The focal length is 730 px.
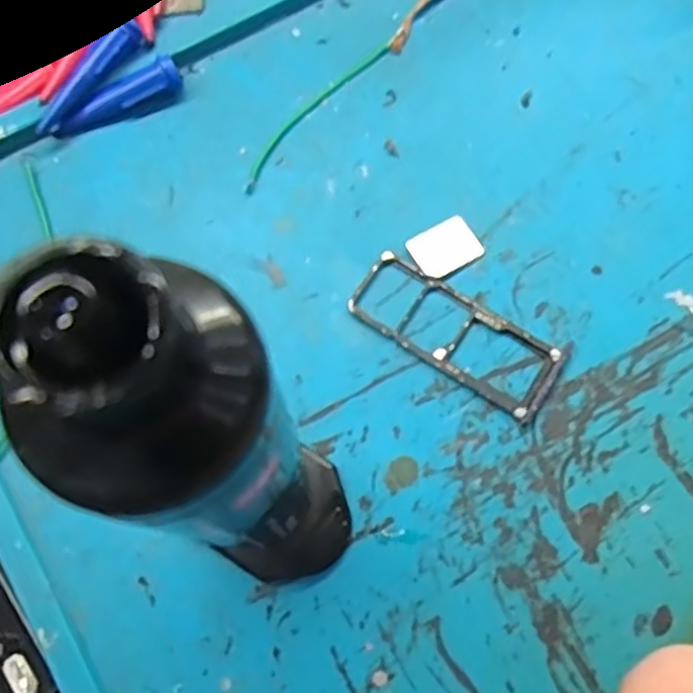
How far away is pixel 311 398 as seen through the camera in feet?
0.424

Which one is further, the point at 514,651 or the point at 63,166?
the point at 63,166

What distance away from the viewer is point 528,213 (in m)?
0.140

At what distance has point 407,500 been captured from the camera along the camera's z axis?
4.89 inches

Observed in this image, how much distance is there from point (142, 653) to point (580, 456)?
8.0cm

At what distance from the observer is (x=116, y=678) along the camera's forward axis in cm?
11.5

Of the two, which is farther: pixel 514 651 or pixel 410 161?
pixel 410 161

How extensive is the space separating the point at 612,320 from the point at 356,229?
5.0 centimetres

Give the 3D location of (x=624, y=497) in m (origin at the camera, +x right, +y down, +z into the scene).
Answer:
(0.048, 0.026, 0.125)

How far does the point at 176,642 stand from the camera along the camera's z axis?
0.384 ft

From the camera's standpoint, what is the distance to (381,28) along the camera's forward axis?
15.2 cm

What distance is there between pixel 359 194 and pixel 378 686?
87mm

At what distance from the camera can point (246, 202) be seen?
0.140 meters

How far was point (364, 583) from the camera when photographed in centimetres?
12.0

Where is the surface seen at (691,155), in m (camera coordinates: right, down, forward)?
(0.068, -0.038, 0.144)

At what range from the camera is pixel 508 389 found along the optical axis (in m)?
0.130

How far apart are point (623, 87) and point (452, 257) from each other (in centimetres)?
5.2

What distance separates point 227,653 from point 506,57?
125 mm

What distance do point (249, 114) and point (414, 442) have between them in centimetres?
7.3

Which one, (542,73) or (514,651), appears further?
(542,73)

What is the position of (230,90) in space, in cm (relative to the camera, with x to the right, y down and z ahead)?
(-2.3, -5.2, 14.8)
